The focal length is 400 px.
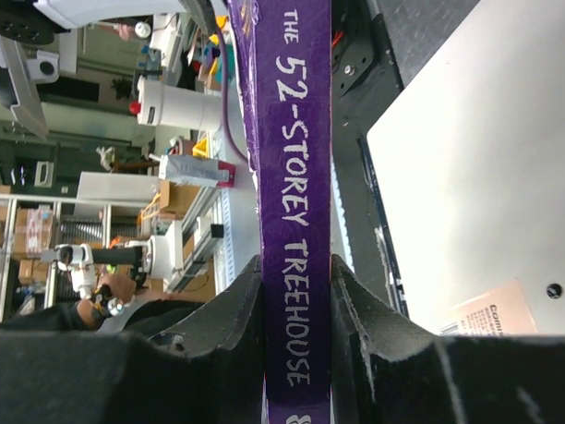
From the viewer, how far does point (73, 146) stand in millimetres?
5123

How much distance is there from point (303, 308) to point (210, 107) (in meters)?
0.793

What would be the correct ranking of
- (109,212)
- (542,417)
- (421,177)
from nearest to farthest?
(542,417) → (421,177) → (109,212)

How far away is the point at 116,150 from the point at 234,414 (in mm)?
5585

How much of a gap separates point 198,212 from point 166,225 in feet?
8.861

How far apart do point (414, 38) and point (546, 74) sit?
0.488ft

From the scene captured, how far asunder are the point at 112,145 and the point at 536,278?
555.1 cm

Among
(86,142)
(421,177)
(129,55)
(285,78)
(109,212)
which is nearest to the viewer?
(285,78)

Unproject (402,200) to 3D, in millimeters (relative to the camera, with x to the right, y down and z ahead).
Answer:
(100, -9, 327)

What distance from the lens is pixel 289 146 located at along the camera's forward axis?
0.098 metres

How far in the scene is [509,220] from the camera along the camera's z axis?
0.758ft

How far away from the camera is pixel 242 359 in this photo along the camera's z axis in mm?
79

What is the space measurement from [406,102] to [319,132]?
27.5 centimetres

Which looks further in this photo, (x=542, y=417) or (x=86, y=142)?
(x=86, y=142)

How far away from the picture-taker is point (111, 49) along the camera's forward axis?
4542 mm

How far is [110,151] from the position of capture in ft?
16.887

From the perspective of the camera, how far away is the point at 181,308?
3.657ft

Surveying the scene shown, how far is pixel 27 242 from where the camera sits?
10.514 ft

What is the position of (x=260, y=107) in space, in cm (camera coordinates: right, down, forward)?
(-0.5, -2.4, 9.4)

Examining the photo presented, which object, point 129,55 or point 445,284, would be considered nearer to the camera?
point 445,284

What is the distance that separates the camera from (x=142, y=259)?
1029 millimetres

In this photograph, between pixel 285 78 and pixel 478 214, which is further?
pixel 478 214

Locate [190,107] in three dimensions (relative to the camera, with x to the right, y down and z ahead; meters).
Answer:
(-0.185, -0.212, 0.823)
